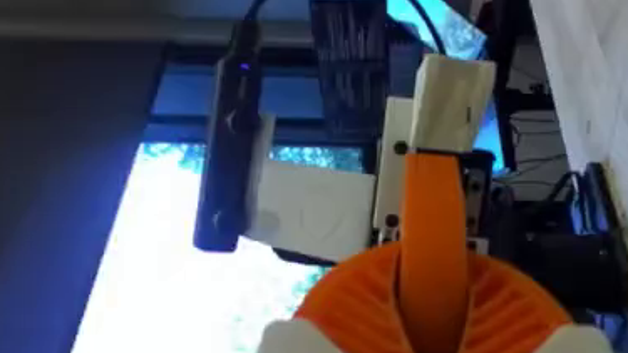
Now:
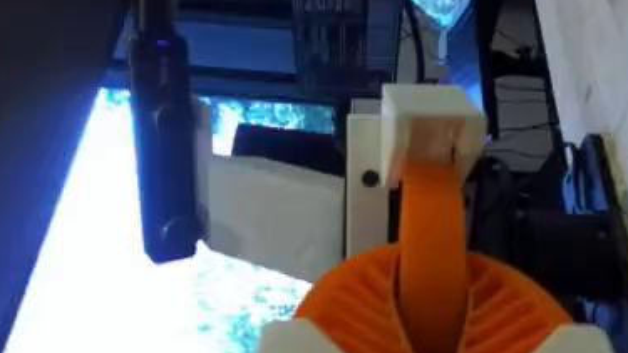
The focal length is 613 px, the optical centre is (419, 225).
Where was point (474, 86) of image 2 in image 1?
[492, 122]
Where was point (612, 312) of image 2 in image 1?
[617, 321]
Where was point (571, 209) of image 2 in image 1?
[579, 231]
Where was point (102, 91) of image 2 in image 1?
[142, 145]
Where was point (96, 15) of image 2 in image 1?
[135, 75]
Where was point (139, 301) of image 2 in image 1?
[182, 344]
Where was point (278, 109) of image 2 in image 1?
[307, 153]
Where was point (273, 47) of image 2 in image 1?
[301, 95]
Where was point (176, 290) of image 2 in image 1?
[217, 332]
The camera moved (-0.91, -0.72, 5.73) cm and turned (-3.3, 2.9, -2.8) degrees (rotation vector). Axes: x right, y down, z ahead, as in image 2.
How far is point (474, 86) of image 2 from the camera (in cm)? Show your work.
In image 1: (492, 122)
Lens distortion: small
Without the rotation = (492, 122) rotated by (3.3, -2.9, 2.8) degrees = (467, 89)
Shift in x = 467 - 474 = -7 px, too small to triangulate
Depth by eye ≈ 108.3 cm
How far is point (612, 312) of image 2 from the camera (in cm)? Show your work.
In image 1: (617, 321)
Lens distortion: small
Without the rotation = (617, 321) rotated by (3.3, -2.9, 2.8) degrees = (578, 293)
Shift in x = 578 - 612 = -34 px
Pixels from centre = 578 - 419 = 159 px
Depth = (focal length · move right - pixels from centre · move ahead) / shift = (613 · (-0.91) - 159 · 5.73) / (-34) = (-557.83 - 911.07) / (-34) = -1468.9 / (-34) = 43.2 cm
